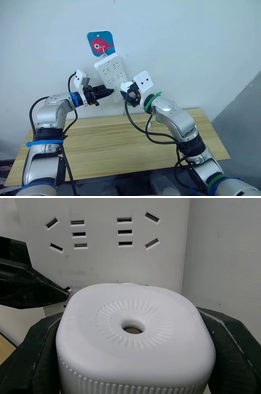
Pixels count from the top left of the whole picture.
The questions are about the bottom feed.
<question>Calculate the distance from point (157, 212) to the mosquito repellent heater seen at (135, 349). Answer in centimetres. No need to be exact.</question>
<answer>7 centimetres</answer>
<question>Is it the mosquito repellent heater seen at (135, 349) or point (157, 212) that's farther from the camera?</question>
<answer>point (157, 212)</answer>
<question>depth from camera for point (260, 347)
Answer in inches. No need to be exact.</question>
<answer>3 inches</answer>
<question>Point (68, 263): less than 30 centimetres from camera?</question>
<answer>yes</answer>
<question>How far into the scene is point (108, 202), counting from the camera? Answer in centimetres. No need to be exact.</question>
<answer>10 centimetres</answer>
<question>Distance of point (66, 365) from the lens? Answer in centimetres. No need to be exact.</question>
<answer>7 centimetres</answer>
